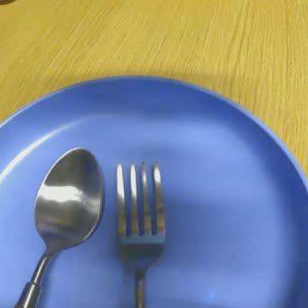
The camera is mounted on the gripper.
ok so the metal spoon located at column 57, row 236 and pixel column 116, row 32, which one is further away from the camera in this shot pixel column 116, row 32
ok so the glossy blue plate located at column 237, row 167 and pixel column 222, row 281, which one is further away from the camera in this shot the glossy blue plate located at column 237, row 167
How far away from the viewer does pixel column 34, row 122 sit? around 19.3cm
